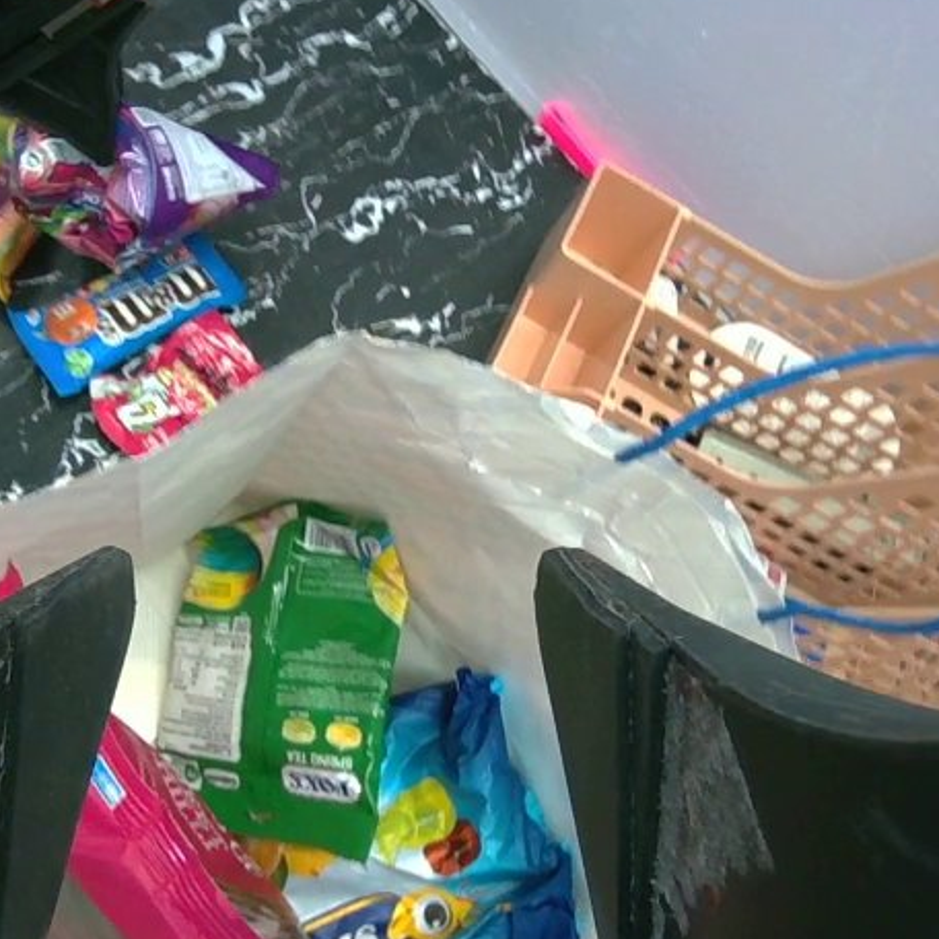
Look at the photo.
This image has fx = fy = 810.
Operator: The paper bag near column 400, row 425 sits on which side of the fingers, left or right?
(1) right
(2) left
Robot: 1
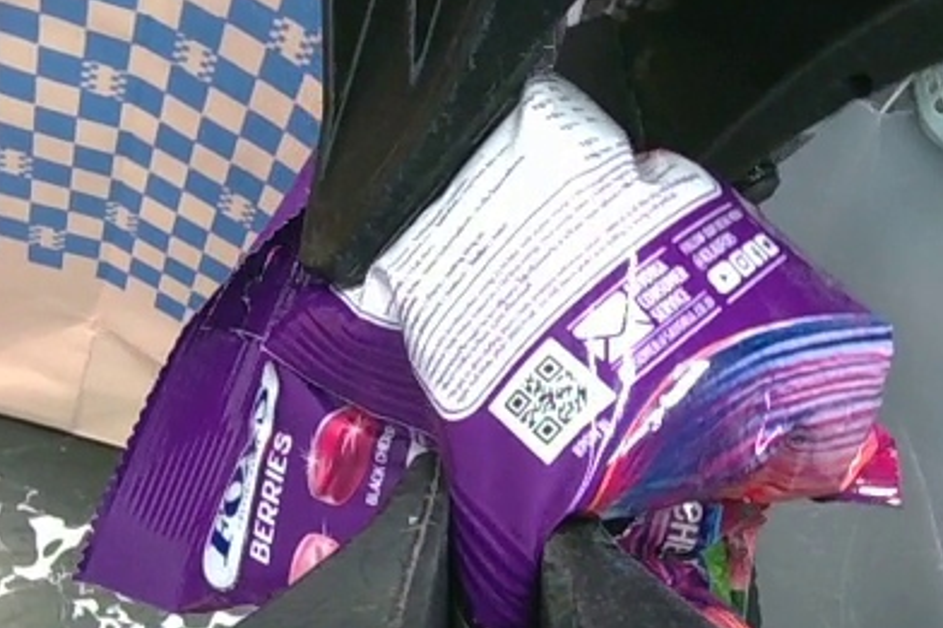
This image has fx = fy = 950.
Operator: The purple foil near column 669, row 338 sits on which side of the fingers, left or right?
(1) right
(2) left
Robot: 1
